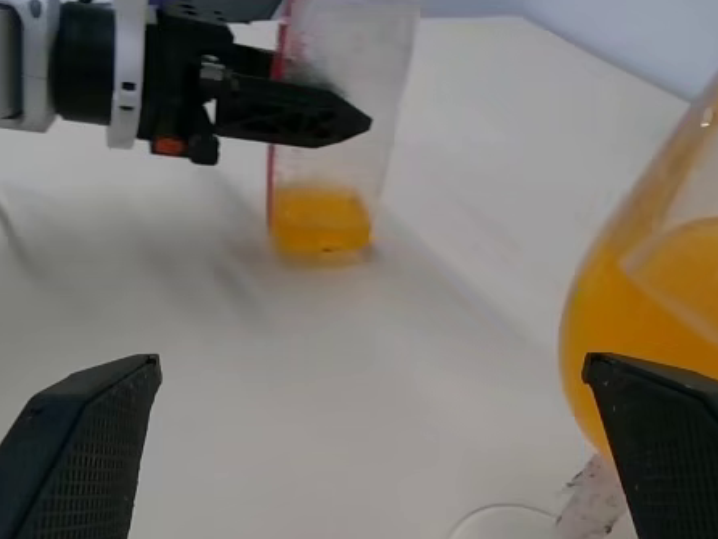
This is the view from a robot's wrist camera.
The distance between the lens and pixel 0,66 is 24 cm.
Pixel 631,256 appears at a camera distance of 15 cm.
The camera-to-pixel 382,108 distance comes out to 30 cm.
